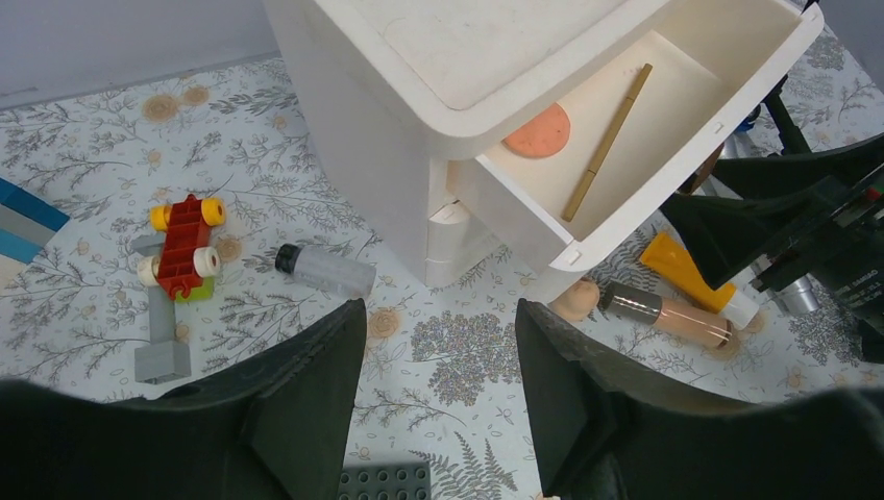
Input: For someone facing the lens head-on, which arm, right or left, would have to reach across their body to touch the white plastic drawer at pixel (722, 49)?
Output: right
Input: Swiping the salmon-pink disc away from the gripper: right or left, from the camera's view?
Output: right
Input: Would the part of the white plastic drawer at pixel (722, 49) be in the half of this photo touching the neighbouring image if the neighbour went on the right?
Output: yes
